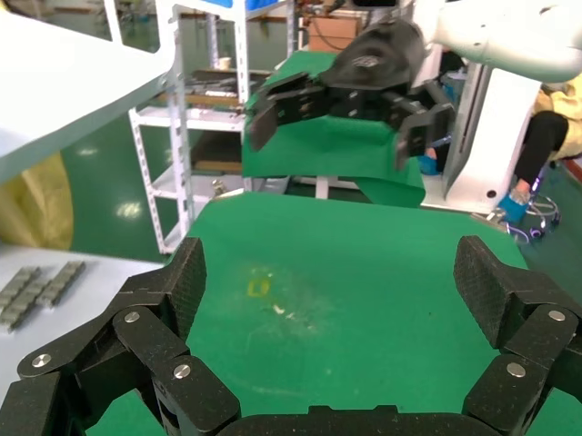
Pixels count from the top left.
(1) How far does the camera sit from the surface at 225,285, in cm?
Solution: Around 57.1 cm
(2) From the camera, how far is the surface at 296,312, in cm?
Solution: Around 53.4 cm
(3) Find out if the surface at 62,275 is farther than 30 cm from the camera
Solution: Yes
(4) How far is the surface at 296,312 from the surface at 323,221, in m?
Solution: Around 0.231 m
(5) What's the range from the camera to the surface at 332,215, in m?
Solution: Around 0.741 m
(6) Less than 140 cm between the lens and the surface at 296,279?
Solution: Yes
